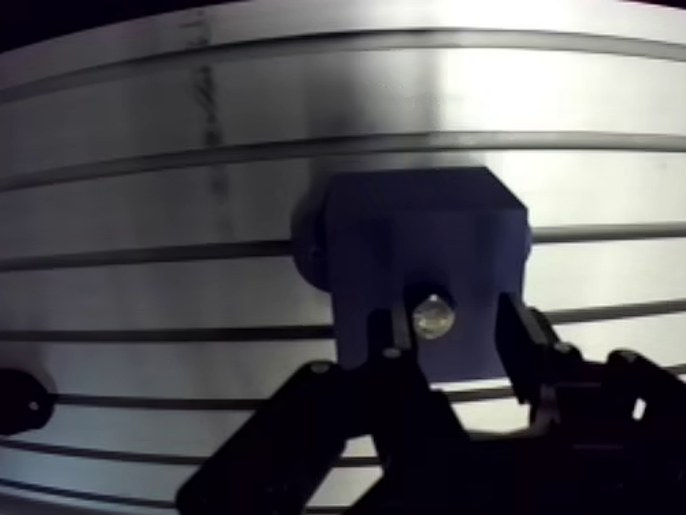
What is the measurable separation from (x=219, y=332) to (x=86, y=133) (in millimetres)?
134

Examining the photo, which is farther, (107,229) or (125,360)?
(125,360)

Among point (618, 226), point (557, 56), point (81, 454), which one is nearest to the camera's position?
point (557, 56)

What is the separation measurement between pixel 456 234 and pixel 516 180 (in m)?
0.085

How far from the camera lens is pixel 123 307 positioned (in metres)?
0.284

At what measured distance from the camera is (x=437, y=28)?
0.224m

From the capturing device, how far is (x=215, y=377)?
30.0 cm

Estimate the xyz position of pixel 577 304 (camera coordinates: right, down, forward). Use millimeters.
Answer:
(131, 26, 274)

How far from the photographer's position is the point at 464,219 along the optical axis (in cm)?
18.2

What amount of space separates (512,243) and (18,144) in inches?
10.13

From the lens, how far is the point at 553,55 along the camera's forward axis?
0.224 m

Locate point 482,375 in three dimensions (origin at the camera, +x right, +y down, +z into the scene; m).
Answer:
(0.056, 0.048, 0.202)

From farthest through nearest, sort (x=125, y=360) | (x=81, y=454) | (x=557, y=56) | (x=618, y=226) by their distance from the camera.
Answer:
(x=81, y=454) > (x=125, y=360) > (x=618, y=226) > (x=557, y=56)

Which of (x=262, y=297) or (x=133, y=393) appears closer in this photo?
(x=262, y=297)

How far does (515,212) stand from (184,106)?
162 mm

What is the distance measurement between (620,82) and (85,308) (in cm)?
32.1

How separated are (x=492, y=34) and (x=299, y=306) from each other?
17.1 centimetres

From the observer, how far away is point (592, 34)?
0.219 m

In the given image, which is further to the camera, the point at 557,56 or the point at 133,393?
the point at 133,393

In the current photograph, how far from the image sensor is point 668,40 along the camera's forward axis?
0.708 feet

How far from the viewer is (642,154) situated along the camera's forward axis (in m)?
0.240

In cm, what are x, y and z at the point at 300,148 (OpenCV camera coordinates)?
(-2.1, -5.3, 25.3)

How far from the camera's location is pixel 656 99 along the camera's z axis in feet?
0.749
